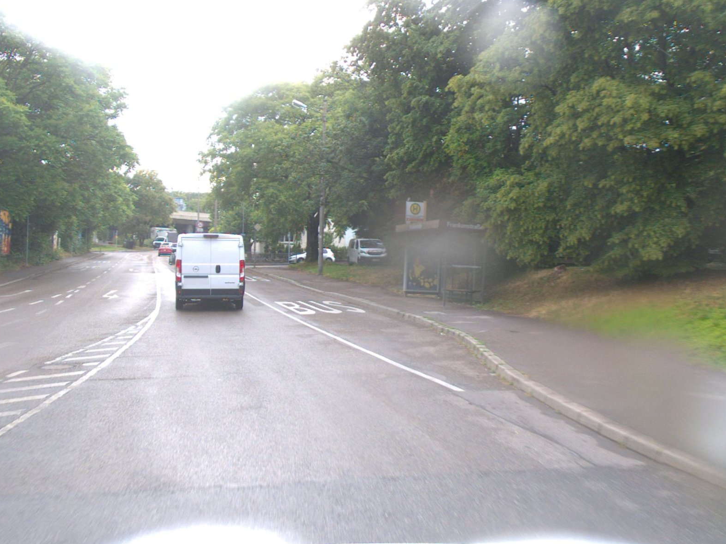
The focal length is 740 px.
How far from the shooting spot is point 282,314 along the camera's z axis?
21.2 m

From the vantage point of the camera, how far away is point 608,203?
18580 millimetres

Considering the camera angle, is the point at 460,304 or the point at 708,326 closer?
the point at 708,326

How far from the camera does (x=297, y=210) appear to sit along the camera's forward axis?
49901 mm

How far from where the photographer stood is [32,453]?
20.7 ft

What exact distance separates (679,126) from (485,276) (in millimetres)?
8450

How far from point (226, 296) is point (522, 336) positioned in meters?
9.90

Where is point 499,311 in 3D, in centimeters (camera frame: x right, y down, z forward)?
(382, 105, 2073)

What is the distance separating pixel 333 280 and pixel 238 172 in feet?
53.6

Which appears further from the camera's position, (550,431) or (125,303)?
(125,303)

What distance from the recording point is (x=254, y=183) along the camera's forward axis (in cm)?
5703

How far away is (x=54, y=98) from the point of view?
3700cm

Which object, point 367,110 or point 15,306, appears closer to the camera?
point 15,306

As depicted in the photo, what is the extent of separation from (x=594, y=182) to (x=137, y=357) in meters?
12.0

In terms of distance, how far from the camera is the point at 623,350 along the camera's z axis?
12.4 metres

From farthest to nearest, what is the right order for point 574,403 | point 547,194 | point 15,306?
point 15,306
point 547,194
point 574,403

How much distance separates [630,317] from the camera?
16.0 meters

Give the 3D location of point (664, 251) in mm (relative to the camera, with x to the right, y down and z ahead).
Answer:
(8087, -507, 19798)

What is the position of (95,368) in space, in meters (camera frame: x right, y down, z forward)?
(-4.11, 1.41, 11.49)

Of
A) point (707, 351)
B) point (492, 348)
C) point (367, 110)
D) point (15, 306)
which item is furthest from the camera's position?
point (367, 110)

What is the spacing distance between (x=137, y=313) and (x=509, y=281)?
39.2ft

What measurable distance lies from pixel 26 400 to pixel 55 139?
28.6 m

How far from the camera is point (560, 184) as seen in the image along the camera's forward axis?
19.3 meters
